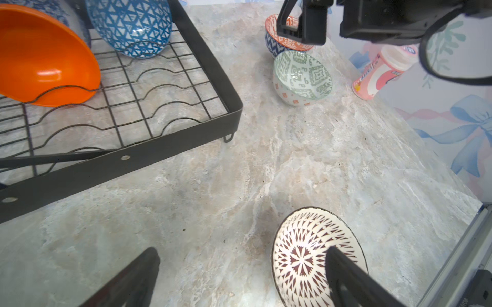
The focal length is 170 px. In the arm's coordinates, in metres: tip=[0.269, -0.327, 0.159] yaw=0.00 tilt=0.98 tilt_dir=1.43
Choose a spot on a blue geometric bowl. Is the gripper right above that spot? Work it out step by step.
Blue geometric bowl: at (134, 23)
Where the gripper would land: (217, 258)
Offset right in the picture ≈ -0.176 m
Offset up in the picture ≈ 0.353 m
Picture right, in the arm's axes = (cos(yaw), sin(yaw)) = (cos(0.00), sin(0.00)) = (1.000, 0.000)
Picture up, in the arm's axes = (-sin(yaw), cos(yaw)) = (0.000, 1.000)
Move = offset right × picture right + offset up × picture up = -0.176 × (1.000, 0.000) + 0.353 × (0.000, 1.000) = (-0.176, 0.353) m
New position = tip + move = (0.269, -0.327) + (-0.176, 0.353) = (0.093, 0.026) m
Distance to move = √((-0.176)² + 0.353²) = 0.394 m
Lined up (within 0.02 m)? 0.394 ≥ 0.02, so no
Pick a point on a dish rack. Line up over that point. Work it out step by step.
Dish rack: at (164, 105)
Where the gripper would land: (217, 258)
Offset right in the picture ≈ -0.104 m
Offset up in the picture ≈ 0.218 m
Picture right, in the arm's axes = (cos(yaw), sin(yaw)) = (cos(0.00), sin(0.00)) = (1.000, 0.000)
Picture up, in the arm's axes = (-sin(yaw), cos(yaw)) = (0.000, 1.000)
Move = offset right × picture right + offset up × picture up = -0.104 × (1.000, 0.000) + 0.218 × (0.000, 1.000) = (-0.104, 0.218) m
New position = tip + move = (0.269, -0.327) + (-0.104, 0.218) = (0.165, -0.109) m
Distance to move = √((-0.104)² + 0.218²) = 0.242 m
Lined up already (within 0.02 m)? 0.242 ≥ 0.02, so no
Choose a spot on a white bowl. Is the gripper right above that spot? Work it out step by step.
White bowl: at (301, 76)
Where the gripper would land: (217, 258)
Offset right in the picture ≈ 0.159 m
Offset up in the picture ≈ 0.324 m
Picture right, in the arm's axes = (cos(yaw), sin(yaw)) = (cos(0.00), sin(0.00)) = (1.000, 0.000)
Picture up, in the arm's axes = (-sin(yaw), cos(yaw)) = (0.000, 1.000)
Move = offset right × picture right + offset up × picture up = 0.159 × (1.000, 0.000) + 0.324 × (0.000, 1.000) = (0.159, 0.324) m
New position = tip + move = (0.269, -0.327) + (0.159, 0.324) = (0.428, -0.003) m
Distance to move = √(0.159² + 0.324²) = 0.361 m
Lined up (within 0.02 m)? 0.361 ≥ 0.02, so no
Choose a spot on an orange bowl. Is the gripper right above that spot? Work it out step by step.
Orange bowl: at (47, 59)
Where the gripper would land: (217, 258)
Offset right in the picture ≈ -0.238 m
Offset up in the picture ≈ 0.215 m
Picture right, in the arm's axes = (cos(yaw), sin(yaw)) = (cos(0.00), sin(0.00)) = (1.000, 0.000)
Picture up, in the arm's axes = (-sin(yaw), cos(yaw)) = (0.000, 1.000)
Move = offset right × picture right + offset up × picture up = -0.238 × (1.000, 0.000) + 0.215 × (0.000, 1.000) = (-0.238, 0.215) m
New position = tip + move = (0.269, -0.327) + (-0.238, 0.215) = (0.031, -0.112) m
Distance to move = √((-0.238)² + 0.215²) = 0.321 m
Lined up (within 0.02 m)? 0.321 ≥ 0.02, so no
